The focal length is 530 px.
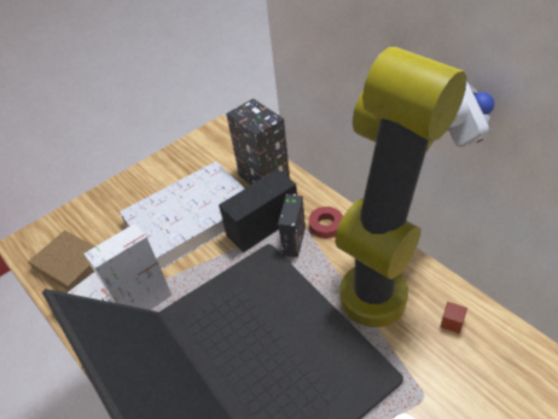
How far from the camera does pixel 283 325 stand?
0.86m

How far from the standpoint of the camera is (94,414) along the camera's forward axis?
1.67 m

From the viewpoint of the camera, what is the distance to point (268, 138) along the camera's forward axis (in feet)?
3.26

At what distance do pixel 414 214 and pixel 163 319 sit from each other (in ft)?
2.06

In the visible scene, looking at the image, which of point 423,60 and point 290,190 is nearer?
point 423,60

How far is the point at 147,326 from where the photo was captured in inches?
32.74

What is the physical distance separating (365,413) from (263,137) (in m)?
0.51

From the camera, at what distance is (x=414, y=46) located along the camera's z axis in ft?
3.11

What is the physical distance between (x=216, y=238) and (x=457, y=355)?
0.48m

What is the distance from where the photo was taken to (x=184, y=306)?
2.974ft

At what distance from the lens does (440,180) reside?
1.09 m

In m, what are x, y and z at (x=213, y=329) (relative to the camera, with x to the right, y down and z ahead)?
(-0.108, 0.196, 0.869)

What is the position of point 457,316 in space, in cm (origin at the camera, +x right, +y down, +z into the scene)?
(28.1, 17.0, 81.7)

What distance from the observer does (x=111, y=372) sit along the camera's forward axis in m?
0.66

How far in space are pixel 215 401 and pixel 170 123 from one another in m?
2.08

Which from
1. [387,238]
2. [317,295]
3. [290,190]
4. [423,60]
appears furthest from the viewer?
[290,190]

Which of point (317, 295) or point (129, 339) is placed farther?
point (317, 295)
